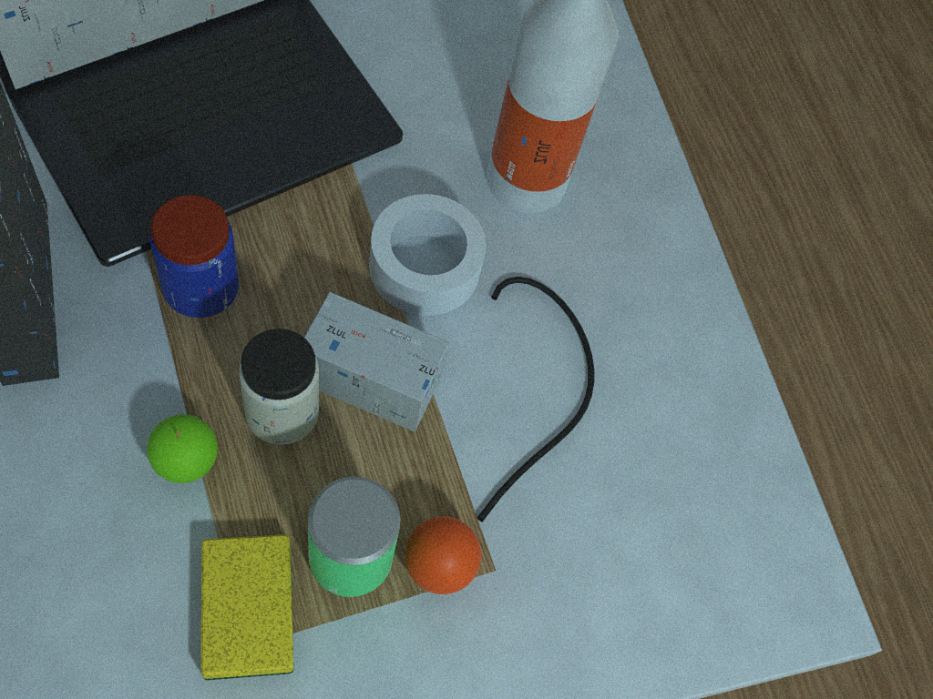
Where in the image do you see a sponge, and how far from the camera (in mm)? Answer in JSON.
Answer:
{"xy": [246, 607], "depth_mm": 920}

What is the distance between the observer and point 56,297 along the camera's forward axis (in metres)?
1.06

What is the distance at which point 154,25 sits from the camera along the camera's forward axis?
1.17 metres

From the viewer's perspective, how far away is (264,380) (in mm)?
918

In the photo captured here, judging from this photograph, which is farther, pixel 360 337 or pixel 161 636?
pixel 360 337

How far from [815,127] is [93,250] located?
155.9cm

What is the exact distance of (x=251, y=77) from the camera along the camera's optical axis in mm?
1188

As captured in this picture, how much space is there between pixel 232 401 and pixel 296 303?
0.396 ft

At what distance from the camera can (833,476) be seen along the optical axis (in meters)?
1.83

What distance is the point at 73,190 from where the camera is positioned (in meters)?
1.10

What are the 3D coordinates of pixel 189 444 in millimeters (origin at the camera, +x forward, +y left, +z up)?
(947, 240, -82)

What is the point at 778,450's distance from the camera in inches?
42.40

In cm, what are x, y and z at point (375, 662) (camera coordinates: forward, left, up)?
(93.9, 7.8, -26.8)

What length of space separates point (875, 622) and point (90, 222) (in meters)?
1.32

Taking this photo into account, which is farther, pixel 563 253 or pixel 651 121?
pixel 651 121

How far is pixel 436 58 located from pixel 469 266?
1.014 feet

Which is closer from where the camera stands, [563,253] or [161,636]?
[161,636]

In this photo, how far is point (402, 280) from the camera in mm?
1054
